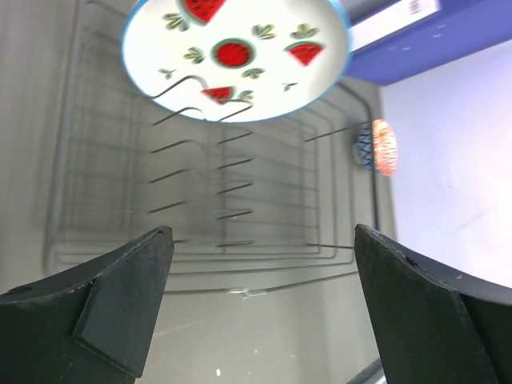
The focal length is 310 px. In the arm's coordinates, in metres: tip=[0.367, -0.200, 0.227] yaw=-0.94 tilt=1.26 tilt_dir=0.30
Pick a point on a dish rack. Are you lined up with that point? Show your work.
Dish rack: pixel (254, 200)
Spot straight below the gripper: (105, 251)
Error right in the image ≈ 0.189 m
Error up in the image ≈ 0.080 m
Image right, in the arm's axes = (cos(yaw), sin(yaw)) = (cos(-0.94), sin(-0.94)) = (0.590, -0.808)
Image up, in the arm's axes = (-sin(yaw), cos(yaw)) = (0.808, 0.590)
Move = error right * image right + error up * image up = 0.189 * (0.590, -0.808) + 0.080 * (0.808, 0.590) = (0.176, -0.106) m
Target = tip + move = (0.367, -0.200) + (0.176, -0.106) = (0.543, -0.306) m
Length of the move = sqrt(0.176^2 + (-0.106)^2) = 0.205 m
Lined up (within 0.02 m)? 0.205 >= 0.02, so no
